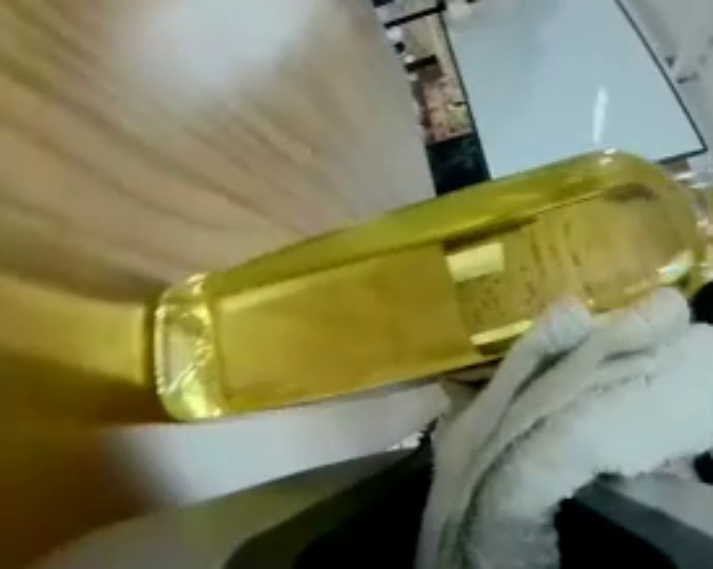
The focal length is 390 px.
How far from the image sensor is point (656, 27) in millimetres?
2584

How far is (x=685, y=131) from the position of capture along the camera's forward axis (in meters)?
1.111

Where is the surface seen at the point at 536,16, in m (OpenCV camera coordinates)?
(0.783, -1.288, 1.495)

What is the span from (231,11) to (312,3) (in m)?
0.157

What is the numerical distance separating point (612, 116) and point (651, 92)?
0.744 feet

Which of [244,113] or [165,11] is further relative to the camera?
[244,113]

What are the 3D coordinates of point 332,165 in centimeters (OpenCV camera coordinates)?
(-2.0, -8.9, 29.5)

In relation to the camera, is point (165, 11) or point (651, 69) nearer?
point (165, 11)

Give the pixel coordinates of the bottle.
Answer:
[424,291]

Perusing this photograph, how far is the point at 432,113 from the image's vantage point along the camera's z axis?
9.613 ft

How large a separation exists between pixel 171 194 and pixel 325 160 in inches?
6.06

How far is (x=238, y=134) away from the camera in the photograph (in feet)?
0.643

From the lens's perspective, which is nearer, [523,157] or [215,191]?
[215,191]

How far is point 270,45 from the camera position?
239 mm

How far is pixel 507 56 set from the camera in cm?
150.0

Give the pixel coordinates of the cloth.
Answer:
(541,437)

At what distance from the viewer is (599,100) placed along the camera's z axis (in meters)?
1.296

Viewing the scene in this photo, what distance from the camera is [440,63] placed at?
9.952 feet

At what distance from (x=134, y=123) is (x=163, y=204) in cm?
3.1
